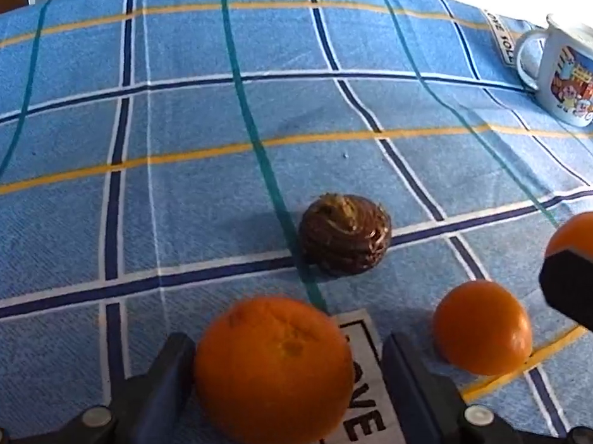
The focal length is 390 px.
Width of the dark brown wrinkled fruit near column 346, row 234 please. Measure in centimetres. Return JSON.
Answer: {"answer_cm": 3.7}
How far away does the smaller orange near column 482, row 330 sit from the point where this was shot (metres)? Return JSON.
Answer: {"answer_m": 0.115}
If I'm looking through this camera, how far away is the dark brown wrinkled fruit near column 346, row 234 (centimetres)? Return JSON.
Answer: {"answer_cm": 14.7}
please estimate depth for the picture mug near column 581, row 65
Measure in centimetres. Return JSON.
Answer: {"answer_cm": 25.6}
